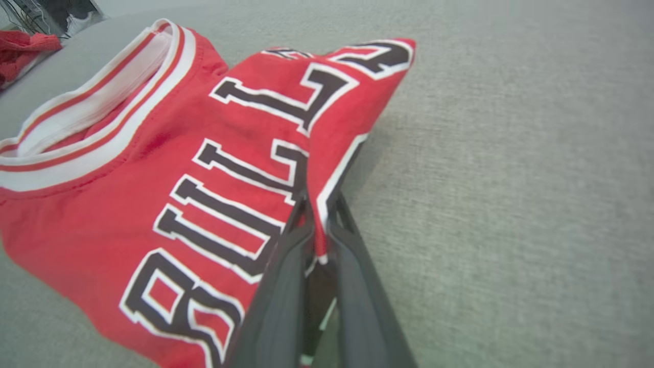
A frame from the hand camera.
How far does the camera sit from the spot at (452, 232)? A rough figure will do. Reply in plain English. The camera is 11 centimeters from the spot at (452, 232).
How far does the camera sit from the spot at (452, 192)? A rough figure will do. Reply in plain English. The camera is 11 centimeters from the spot at (452, 192).
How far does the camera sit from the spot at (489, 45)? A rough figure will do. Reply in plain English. The camera is 18 centimeters from the spot at (489, 45).
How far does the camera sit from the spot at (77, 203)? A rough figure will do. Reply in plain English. The camera is 14 centimeters from the spot at (77, 203).
